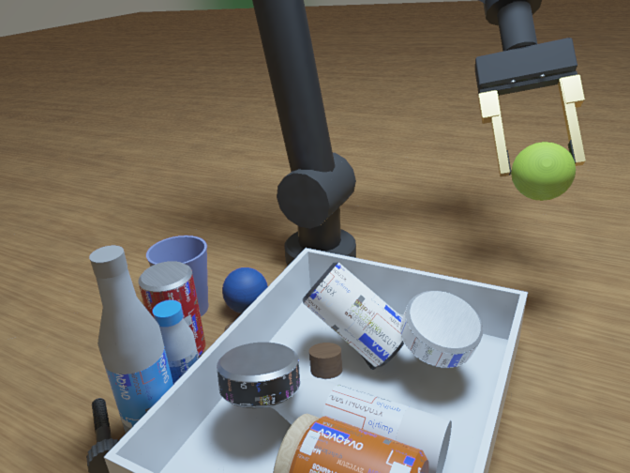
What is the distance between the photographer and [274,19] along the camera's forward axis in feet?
2.274

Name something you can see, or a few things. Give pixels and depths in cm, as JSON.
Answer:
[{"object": "can", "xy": [258, 374], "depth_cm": 50.4}, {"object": "bottle", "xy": [128, 340], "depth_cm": 48.2}]

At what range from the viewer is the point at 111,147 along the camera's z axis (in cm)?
150.0

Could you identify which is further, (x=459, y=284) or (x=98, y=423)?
(x=459, y=284)

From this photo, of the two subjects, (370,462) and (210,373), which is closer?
(370,462)

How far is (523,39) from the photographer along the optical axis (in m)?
0.677

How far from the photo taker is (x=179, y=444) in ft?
1.802

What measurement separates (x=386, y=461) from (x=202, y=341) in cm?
32.9

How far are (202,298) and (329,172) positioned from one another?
0.265 metres

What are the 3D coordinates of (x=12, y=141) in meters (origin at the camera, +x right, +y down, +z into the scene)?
(-0.963, -0.304, 1.623)

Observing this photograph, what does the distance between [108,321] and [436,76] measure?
1.832 meters

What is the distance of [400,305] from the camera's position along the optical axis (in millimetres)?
733

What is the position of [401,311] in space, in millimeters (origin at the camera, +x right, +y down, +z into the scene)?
(120, 103, 737)

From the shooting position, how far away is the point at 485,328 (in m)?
0.691

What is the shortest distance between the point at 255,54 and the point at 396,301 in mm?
2334

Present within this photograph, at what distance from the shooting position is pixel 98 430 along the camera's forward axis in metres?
0.547

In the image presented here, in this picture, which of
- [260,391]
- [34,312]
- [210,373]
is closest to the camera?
[260,391]

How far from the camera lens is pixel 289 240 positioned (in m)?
0.877
